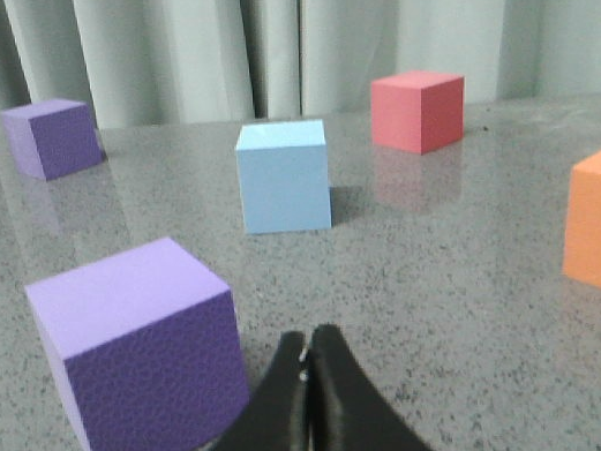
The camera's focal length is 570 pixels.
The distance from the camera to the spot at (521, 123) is 57.2 cm.
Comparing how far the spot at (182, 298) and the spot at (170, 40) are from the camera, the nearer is the spot at (182, 298).
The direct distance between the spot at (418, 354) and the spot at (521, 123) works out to 39.0 cm.
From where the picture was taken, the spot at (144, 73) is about 70.6 cm away.
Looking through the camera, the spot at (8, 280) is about 36.3 cm away.
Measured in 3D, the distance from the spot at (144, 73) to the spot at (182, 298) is 56.3 cm.
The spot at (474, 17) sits 64.1 cm from the camera.
